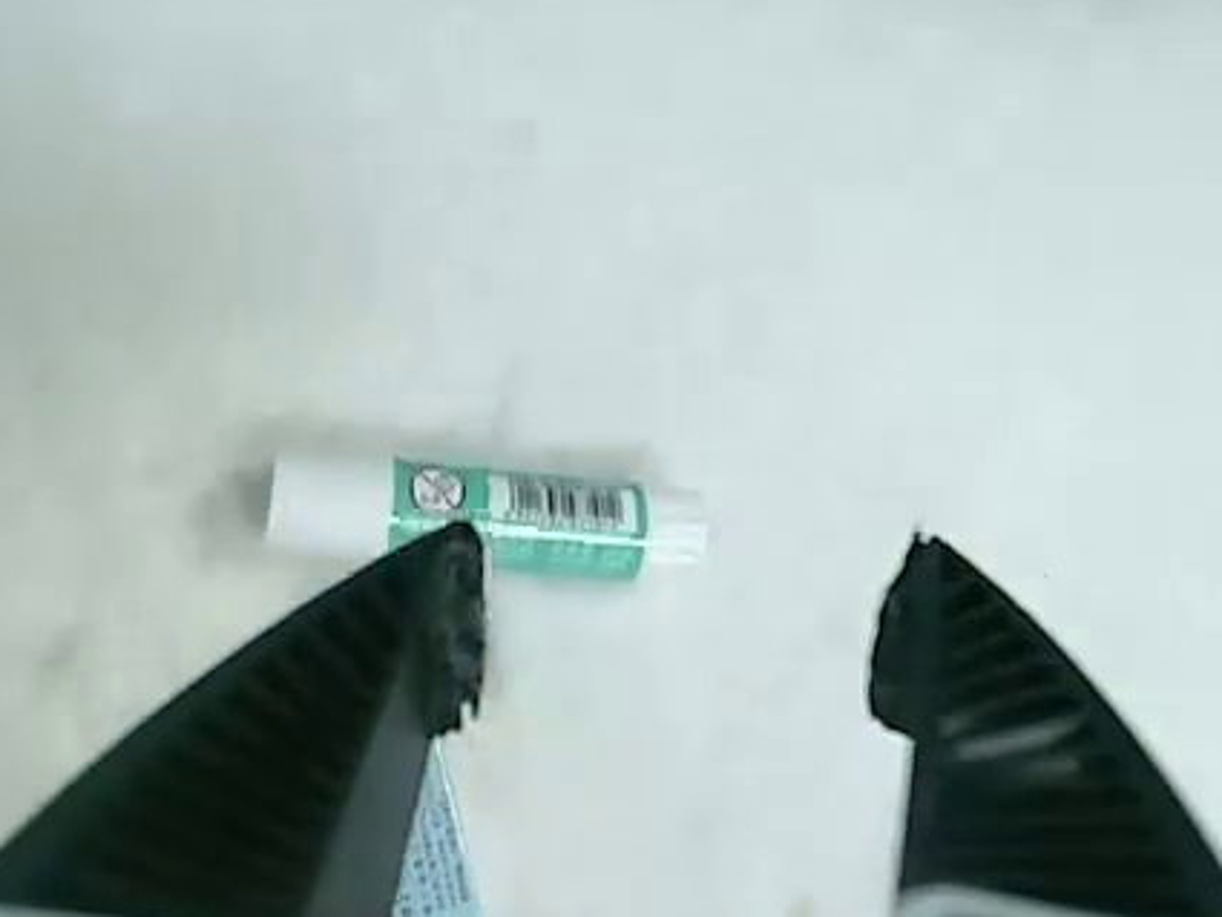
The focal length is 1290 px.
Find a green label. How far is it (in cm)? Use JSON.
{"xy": [547, 521], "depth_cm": 25.4}
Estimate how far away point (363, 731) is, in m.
0.100
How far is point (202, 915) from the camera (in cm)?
8.1
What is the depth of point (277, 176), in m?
0.268
